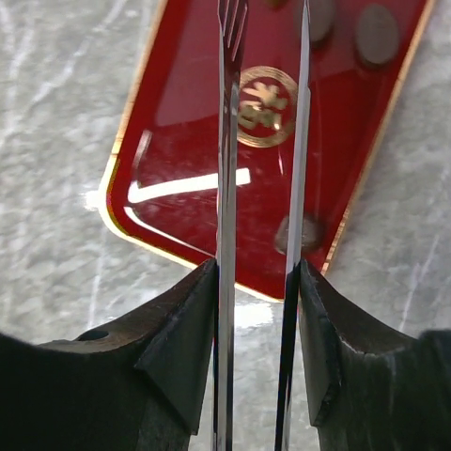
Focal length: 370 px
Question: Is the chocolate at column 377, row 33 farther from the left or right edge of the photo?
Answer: left

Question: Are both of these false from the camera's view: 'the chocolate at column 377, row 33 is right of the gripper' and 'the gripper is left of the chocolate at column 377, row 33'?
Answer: no

